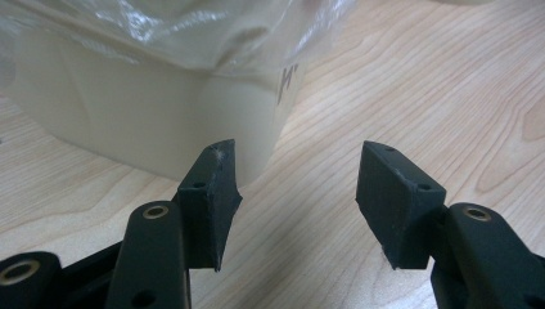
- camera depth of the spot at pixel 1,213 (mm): 138
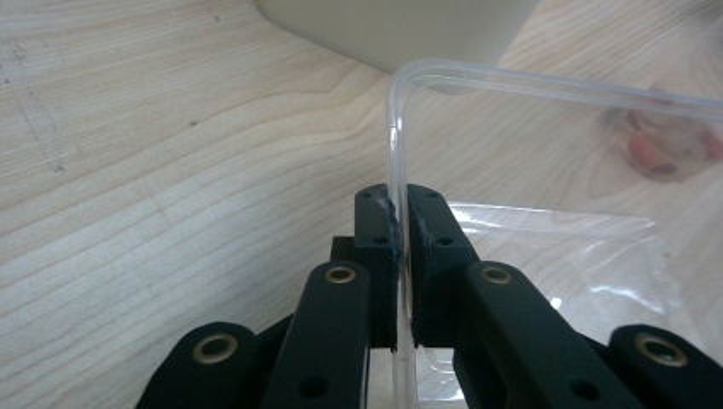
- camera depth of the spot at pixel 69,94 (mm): 167
